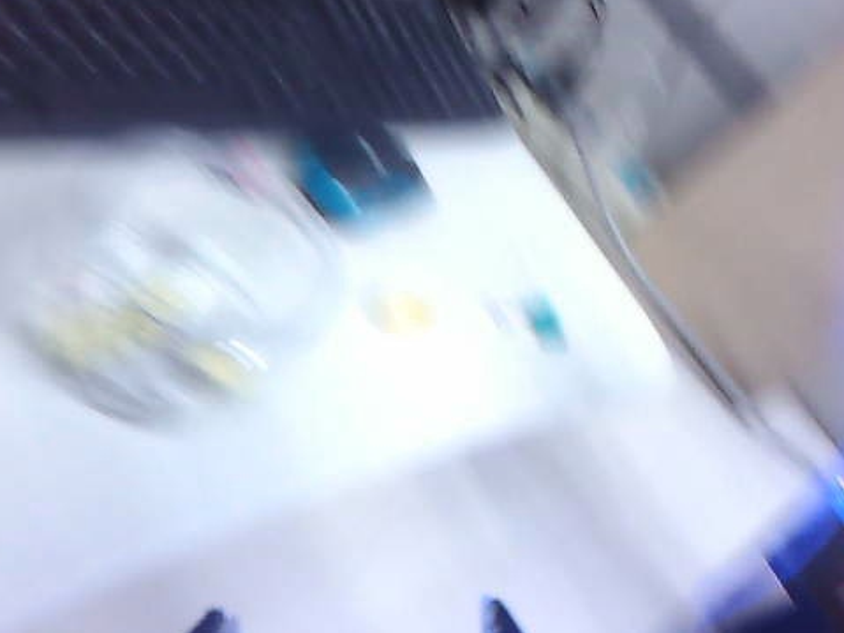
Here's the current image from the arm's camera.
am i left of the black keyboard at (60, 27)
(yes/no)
no

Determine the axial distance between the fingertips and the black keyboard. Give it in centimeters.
33.3

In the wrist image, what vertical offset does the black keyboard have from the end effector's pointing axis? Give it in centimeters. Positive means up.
1.0

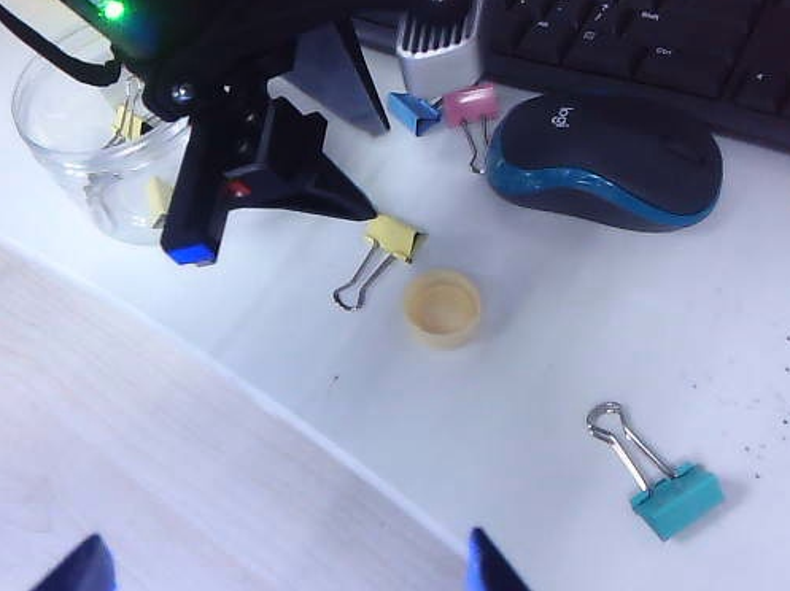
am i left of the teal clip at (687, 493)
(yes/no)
yes

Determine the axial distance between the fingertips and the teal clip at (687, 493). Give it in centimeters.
10.5

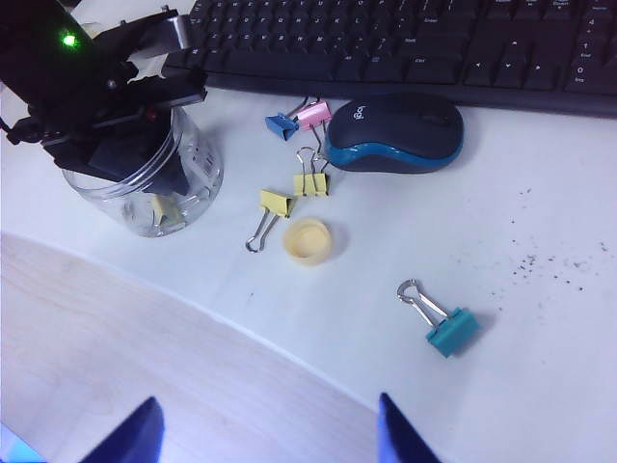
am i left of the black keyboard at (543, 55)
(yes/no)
yes

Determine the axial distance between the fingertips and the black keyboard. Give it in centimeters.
25.4

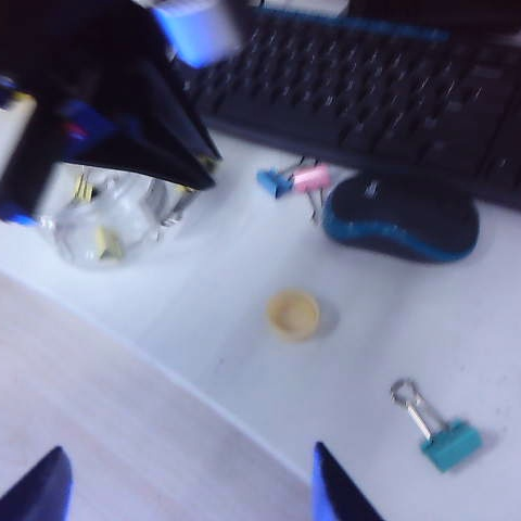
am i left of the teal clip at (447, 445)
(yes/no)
yes

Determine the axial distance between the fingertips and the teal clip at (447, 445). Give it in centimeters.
10.1

